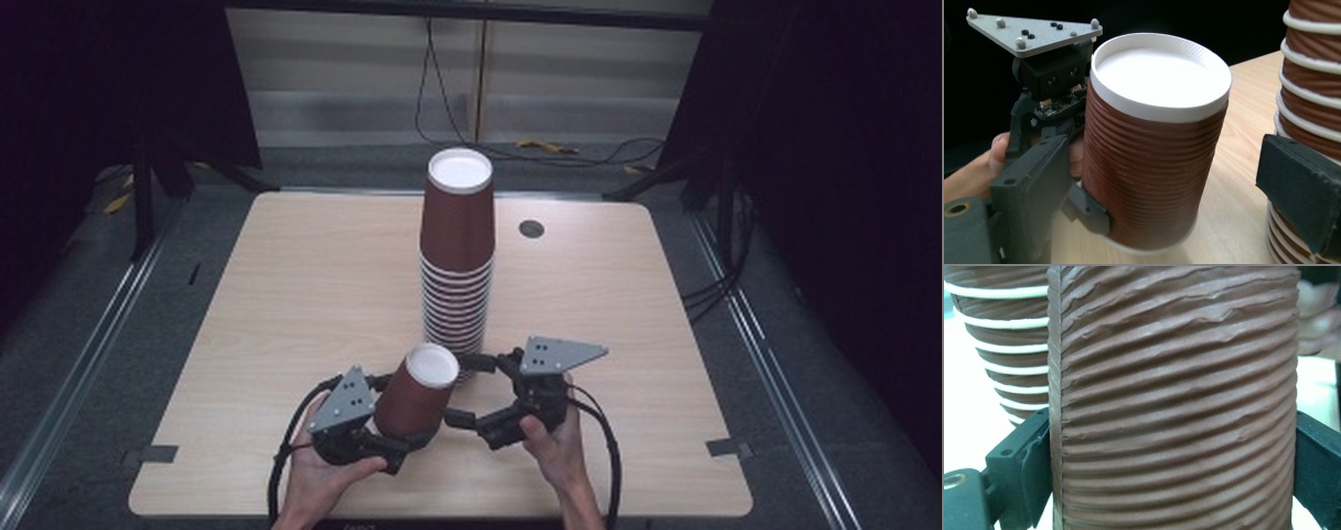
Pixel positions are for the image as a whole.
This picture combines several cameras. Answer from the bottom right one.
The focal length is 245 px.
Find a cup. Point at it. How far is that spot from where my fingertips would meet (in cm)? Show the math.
Where the fingertips would meet: pixel (1161, 417), depth ≈ 11.4 cm
Cup: pixel (1173, 406), depth ≈ 5.3 cm
Forward = object depth − fingertip depth = 5.3 − 11.4 = -6.1 cm
Right of the fingertips ≈ -0.3 cm
Down from the fingertips ≈ -0.6 cm
Straight-line distance = √(forward² + right² + down²) = √((-6.1)² + (-0.3)² + (-0.6)²) = 6.1 cm
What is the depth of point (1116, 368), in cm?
5.4
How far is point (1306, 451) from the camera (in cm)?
7.0
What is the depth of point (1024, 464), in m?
0.066
